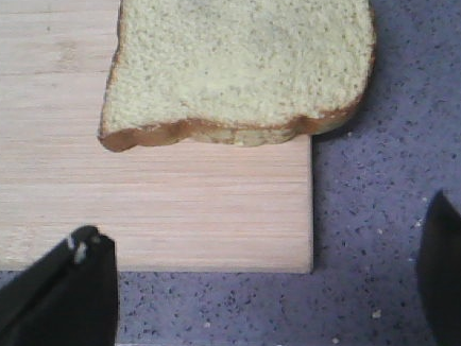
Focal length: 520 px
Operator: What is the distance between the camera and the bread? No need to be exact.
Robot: 0.28 m.
